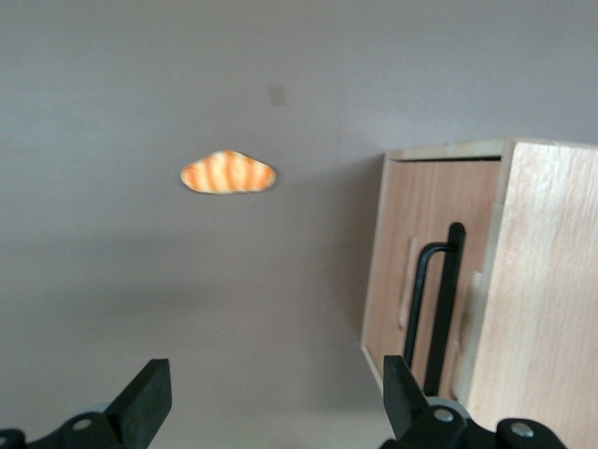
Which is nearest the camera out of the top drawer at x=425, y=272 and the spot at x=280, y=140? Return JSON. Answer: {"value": "top drawer at x=425, y=272"}
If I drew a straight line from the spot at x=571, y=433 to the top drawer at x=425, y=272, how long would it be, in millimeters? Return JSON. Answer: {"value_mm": 176}
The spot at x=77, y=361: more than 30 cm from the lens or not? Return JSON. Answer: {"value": true}
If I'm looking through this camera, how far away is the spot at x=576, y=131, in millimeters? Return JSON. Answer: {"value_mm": 596}
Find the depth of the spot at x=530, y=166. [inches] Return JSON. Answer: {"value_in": 10.3}
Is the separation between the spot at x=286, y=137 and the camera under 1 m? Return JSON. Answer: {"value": true}
